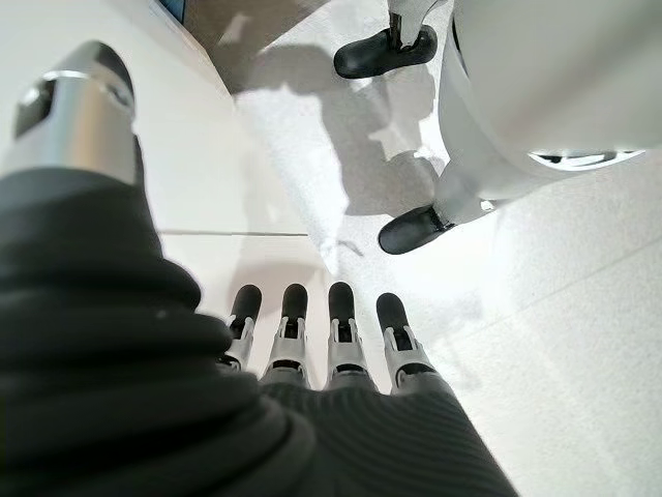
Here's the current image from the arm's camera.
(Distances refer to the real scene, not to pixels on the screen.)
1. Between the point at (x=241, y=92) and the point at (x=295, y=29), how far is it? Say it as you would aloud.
Sixteen centimetres.
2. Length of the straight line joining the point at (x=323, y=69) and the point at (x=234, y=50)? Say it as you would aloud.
Nineteen centimetres.
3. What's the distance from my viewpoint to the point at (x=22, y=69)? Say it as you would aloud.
Seventeen centimetres.
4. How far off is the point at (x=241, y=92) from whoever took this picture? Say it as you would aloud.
Sixty-seven centimetres.
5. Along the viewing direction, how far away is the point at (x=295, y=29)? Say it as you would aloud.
Sixty-seven centimetres.
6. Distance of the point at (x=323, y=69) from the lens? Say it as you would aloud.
Sixty-five centimetres.
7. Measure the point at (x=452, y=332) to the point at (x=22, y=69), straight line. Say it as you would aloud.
Sixty-three centimetres.
